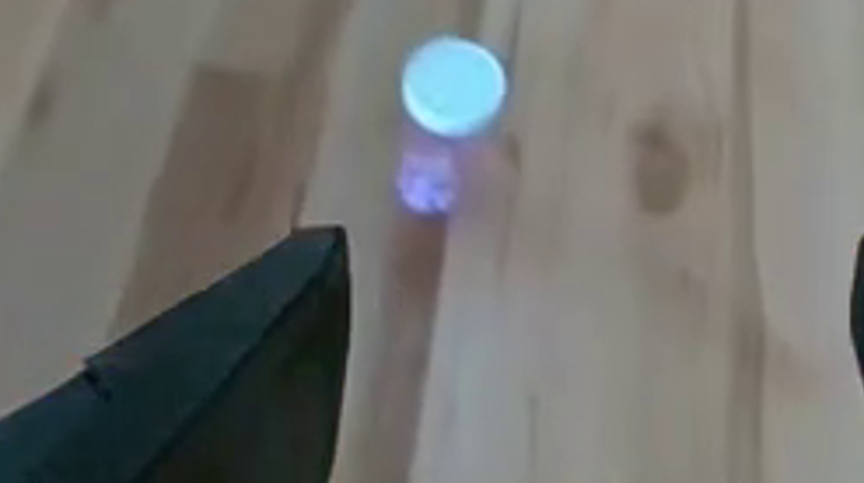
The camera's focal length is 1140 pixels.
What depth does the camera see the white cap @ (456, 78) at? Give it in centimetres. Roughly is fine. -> 30 cm
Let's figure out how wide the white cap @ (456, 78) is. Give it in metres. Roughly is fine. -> 0.03 m
